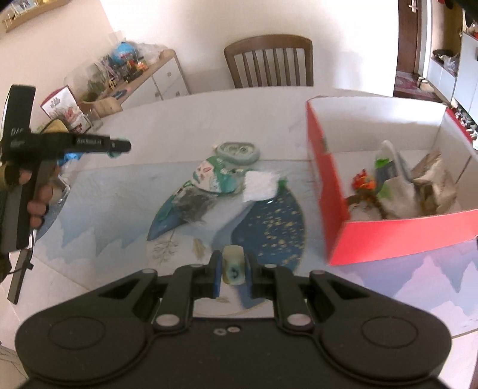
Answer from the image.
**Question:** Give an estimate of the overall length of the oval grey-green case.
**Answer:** 8.6 cm

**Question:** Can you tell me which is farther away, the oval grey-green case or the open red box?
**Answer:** The oval grey-green case

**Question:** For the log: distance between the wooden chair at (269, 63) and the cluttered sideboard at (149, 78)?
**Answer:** 62.3 cm

